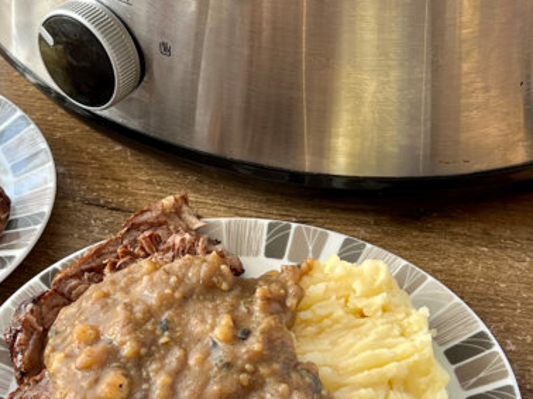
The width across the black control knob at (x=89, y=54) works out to 50 mm.
